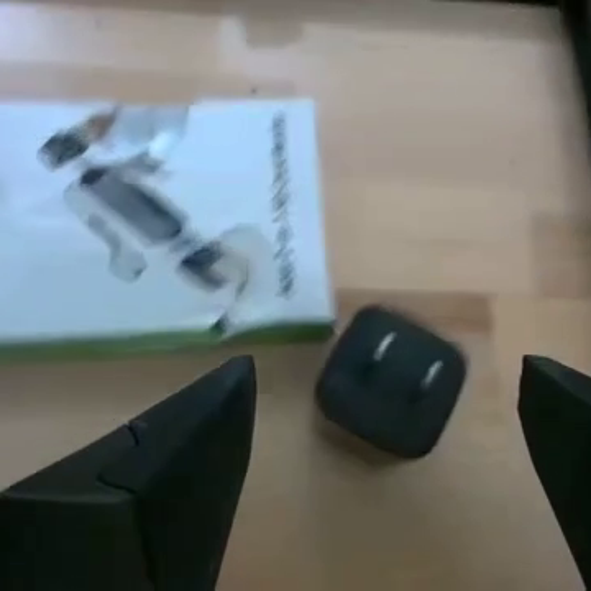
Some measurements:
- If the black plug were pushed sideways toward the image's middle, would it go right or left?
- Left.
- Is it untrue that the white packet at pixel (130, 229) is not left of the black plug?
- Yes.
